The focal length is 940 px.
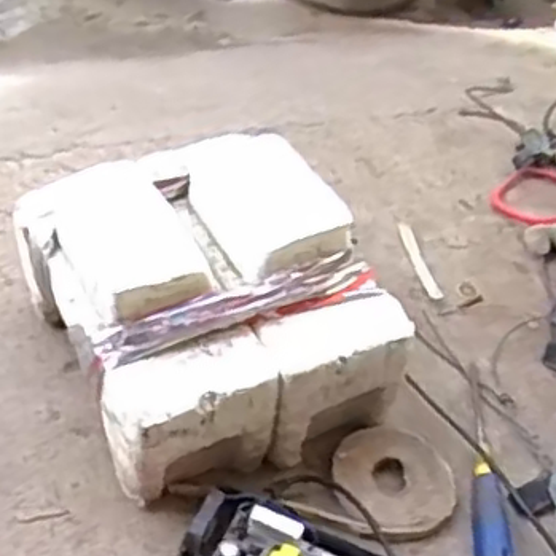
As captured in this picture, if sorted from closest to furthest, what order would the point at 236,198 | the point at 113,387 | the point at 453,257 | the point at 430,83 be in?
1. the point at 113,387
2. the point at 236,198
3. the point at 453,257
4. the point at 430,83

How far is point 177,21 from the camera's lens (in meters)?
1.470

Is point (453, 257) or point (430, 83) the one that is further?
point (430, 83)

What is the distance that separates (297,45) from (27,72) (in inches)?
15.62

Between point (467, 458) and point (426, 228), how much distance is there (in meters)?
0.328

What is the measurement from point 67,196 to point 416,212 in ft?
1.516

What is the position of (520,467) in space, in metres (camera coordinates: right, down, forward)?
(0.230, 0.181, 0.920)

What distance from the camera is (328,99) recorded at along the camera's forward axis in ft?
4.121

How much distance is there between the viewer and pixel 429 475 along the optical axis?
88.3cm

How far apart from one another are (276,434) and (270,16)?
84.1 centimetres

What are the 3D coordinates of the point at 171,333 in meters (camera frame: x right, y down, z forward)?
(-0.088, 0.046, 0.771)

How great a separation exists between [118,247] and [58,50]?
2.258ft

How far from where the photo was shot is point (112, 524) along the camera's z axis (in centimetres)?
81.2

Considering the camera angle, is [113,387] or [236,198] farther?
[236,198]

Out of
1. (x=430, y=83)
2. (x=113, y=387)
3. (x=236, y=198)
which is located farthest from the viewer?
(x=430, y=83)

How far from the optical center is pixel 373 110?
124.1 centimetres

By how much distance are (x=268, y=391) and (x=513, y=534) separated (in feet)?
0.848

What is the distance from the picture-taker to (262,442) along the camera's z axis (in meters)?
0.821

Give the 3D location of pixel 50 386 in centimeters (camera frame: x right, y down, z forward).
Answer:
(-22.5, 10.7, 91.4)

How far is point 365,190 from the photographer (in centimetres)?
117.5

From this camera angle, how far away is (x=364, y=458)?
0.882m

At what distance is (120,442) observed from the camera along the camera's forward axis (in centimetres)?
77.6
